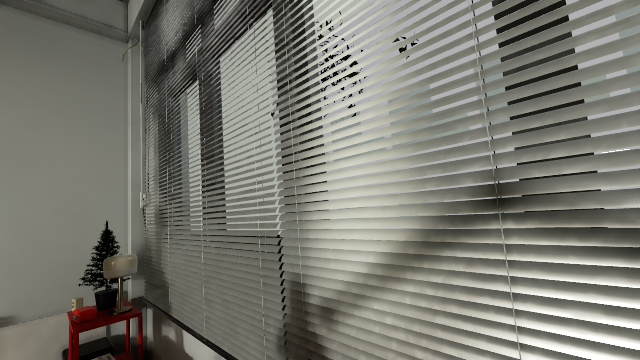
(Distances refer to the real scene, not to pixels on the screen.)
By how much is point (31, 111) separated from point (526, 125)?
258.6cm

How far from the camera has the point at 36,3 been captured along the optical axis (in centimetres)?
175.5

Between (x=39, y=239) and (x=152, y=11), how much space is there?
5.359 feet

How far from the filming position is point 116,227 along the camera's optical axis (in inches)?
78.94

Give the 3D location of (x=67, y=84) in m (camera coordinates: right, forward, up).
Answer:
(-1.761, 1.914, 0.666)

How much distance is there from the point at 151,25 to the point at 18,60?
851 mm

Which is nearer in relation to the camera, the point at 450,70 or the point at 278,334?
the point at 450,70

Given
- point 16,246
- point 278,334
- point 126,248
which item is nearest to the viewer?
point 278,334

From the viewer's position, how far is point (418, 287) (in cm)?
50.1

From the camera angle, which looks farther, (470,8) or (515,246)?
(470,8)

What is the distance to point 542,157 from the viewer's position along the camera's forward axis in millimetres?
379

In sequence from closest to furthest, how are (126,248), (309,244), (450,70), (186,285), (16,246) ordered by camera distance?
(450,70) → (309,244) → (186,285) → (16,246) → (126,248)

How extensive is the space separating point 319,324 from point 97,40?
259.7 centimetres

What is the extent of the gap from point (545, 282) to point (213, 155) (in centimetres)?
134.2

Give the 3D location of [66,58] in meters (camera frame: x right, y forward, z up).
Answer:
(-1.782, 1.929, 0.854)

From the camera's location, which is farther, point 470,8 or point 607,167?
point 470,8

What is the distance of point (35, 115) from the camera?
5.846ft

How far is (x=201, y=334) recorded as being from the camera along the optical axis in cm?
115.6

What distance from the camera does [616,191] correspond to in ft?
1.104

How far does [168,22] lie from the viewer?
1.606 metres

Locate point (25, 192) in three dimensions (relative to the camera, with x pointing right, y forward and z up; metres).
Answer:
(-1.831, 1.706, -0.078)

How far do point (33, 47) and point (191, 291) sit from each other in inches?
78.45

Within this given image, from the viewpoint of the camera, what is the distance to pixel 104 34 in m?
2.081
